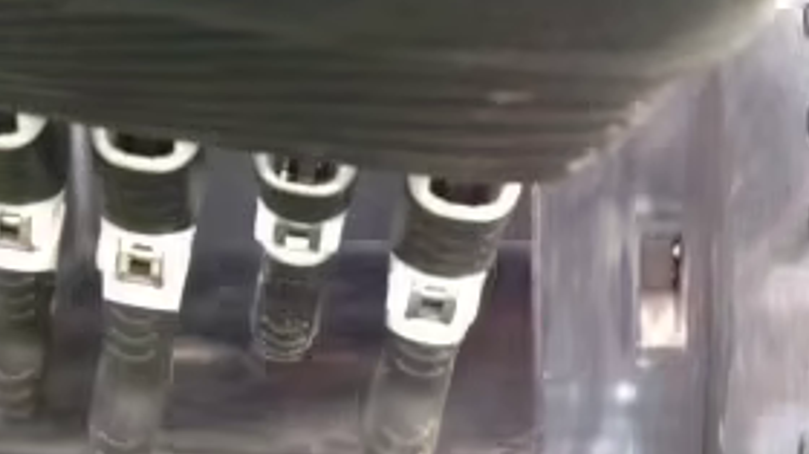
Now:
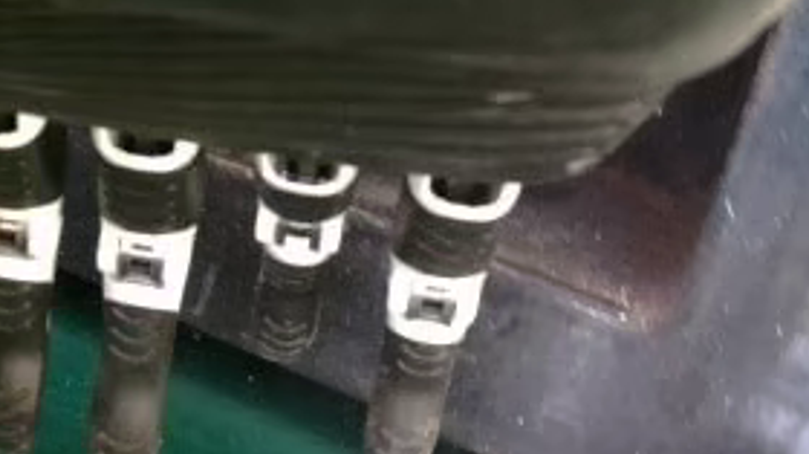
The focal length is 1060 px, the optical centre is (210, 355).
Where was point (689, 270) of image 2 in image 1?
[537, 426]
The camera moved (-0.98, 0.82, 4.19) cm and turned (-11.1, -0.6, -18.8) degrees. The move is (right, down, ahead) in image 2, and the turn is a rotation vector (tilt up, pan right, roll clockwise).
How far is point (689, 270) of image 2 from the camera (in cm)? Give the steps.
In image 1: (537, 426)
Lens distortion: too large to triangulate
Depth ≈ 13.9 cm
